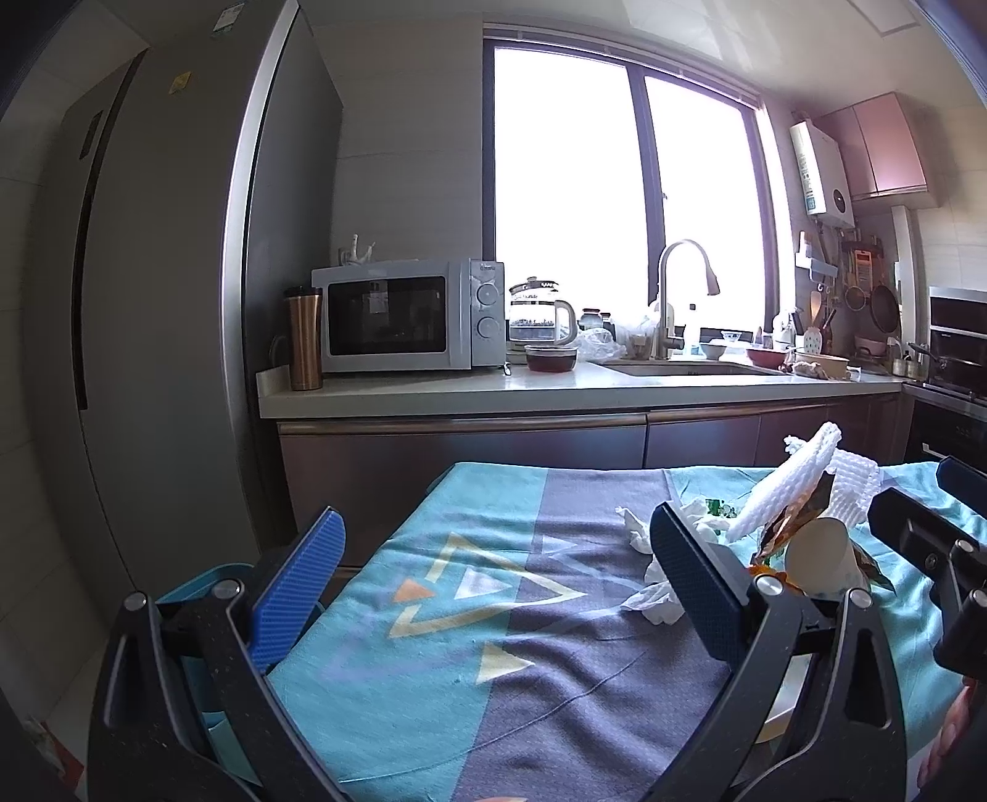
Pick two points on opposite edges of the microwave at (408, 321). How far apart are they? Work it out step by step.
Physical size: about 24.3 cm
Opposite edges: (407, 260), (410, 370)
Size in pixels = sqrt((410 - 407)^2 + (370 - 260)^2) = 110 px
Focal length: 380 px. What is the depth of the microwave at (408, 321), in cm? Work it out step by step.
Depth = focal length * physical size / size in pixels = 380 * 24.3 / 110 = 83.9 cm
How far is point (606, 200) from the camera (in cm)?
129.1
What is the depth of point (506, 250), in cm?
129.6
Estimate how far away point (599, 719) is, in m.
0.148
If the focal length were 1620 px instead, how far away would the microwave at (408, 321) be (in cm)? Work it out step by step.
Depth = focal length * physical size / size in pixels = 1620 * 24.3 / 110 = 357.9 cm
